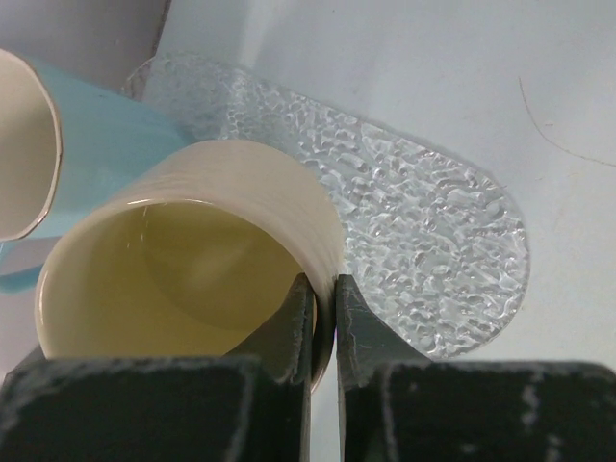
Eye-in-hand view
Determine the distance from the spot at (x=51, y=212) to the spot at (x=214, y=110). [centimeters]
About 13.1 centimeters apart.
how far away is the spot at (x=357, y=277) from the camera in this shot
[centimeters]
It's 24.9 centimeters away.
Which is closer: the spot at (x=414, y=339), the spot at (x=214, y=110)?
That's the spot at (x=414, y=339).
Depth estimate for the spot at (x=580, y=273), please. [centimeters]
It's about 20.7 centimeters away.
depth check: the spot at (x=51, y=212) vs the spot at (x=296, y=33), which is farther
the spot at (x=296, y=33)
